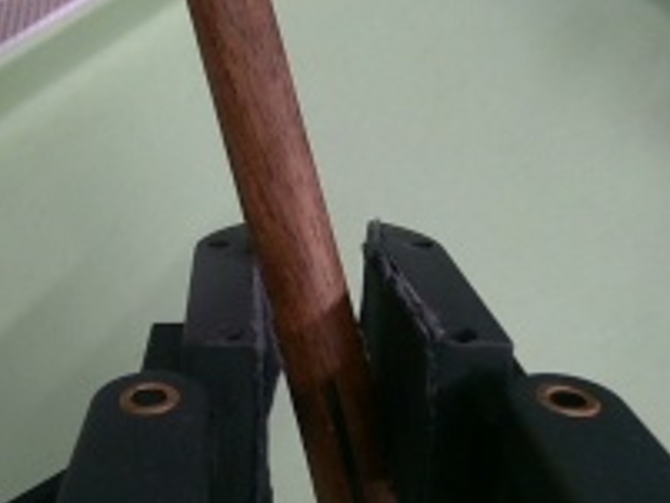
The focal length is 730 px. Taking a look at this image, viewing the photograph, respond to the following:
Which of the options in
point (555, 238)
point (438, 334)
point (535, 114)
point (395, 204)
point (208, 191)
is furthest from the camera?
point (535, 114)

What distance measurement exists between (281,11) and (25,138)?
9.3cm

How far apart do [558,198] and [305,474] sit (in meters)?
0.125

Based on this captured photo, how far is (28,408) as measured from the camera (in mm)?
130

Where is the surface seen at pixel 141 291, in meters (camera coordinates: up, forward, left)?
(-0.009, 0.152, 0.042)

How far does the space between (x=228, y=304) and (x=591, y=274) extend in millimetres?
157

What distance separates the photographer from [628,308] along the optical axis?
0.706 feet

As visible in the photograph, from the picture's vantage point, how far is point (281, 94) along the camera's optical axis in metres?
0.090

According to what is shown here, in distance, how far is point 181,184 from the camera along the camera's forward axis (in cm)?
16.9

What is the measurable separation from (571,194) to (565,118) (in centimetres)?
3.3

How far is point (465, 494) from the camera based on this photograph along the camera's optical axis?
80mm

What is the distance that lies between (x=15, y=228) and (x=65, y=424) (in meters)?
0.043

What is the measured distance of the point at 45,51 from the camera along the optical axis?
161mm

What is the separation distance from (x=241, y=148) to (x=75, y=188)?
0.082 metres

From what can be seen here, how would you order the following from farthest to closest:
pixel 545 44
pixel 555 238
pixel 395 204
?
pixel 545 44 → pixel 555 238 → pixel 395 204

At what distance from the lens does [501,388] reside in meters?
0.076

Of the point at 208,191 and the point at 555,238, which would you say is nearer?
the point at 208,191

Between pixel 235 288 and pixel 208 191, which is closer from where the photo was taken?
pixel 235 288

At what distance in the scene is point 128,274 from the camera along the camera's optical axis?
0.152 m

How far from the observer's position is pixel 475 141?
0.224m

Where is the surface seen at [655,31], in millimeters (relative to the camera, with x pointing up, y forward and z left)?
(89, 307, -128)

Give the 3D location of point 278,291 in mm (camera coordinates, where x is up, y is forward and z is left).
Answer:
(-5, 90, 7)

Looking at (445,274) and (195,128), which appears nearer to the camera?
(445,274)
